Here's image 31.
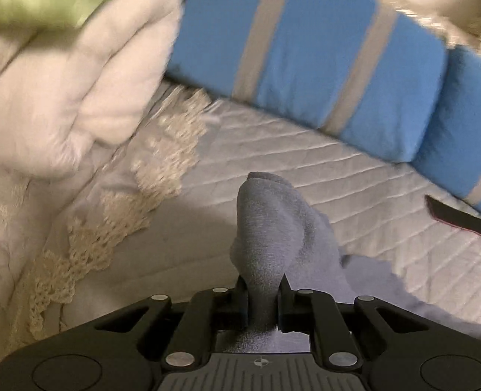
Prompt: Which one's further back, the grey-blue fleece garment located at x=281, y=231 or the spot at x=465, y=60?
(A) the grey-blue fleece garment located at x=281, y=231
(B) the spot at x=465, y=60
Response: B

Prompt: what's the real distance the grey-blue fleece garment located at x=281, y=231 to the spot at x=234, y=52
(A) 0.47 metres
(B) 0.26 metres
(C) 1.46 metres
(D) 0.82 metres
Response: A

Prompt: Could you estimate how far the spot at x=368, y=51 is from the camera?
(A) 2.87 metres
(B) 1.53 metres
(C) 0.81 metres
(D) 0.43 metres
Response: D

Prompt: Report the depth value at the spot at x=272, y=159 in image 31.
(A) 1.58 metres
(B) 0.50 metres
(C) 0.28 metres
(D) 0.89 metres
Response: B

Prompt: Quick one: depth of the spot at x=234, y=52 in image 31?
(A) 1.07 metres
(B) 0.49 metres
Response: B

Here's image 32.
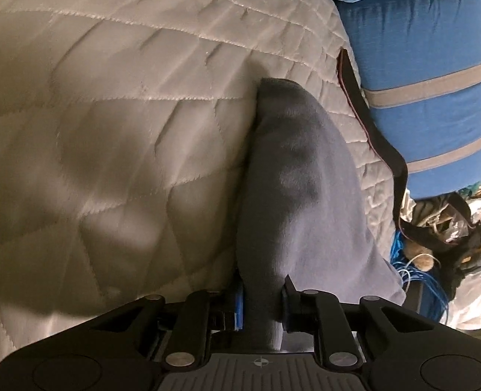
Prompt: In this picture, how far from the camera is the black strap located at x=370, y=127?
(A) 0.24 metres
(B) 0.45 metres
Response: B

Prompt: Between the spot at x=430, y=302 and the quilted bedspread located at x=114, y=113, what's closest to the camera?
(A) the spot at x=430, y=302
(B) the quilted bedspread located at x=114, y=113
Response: B

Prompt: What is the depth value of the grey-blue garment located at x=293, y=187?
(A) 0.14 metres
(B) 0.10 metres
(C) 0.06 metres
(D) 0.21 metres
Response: A

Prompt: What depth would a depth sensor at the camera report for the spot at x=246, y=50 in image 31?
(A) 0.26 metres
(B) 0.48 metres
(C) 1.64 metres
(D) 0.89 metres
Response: B

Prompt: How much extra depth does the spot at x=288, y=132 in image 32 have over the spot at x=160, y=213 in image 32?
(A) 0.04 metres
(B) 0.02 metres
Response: A

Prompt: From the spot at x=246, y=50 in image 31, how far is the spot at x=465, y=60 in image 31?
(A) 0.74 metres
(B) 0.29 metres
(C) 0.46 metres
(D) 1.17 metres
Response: C

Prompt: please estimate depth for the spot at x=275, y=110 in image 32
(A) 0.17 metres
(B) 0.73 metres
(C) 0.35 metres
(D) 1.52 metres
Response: A

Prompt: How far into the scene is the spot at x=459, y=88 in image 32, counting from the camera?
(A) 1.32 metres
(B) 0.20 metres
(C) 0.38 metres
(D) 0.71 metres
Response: C

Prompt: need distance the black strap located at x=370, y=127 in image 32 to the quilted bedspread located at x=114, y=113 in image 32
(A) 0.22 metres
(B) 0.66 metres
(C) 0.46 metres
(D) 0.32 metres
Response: C

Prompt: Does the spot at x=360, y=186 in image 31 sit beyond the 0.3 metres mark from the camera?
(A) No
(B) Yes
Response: B

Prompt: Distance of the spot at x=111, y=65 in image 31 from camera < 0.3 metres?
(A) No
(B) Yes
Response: A

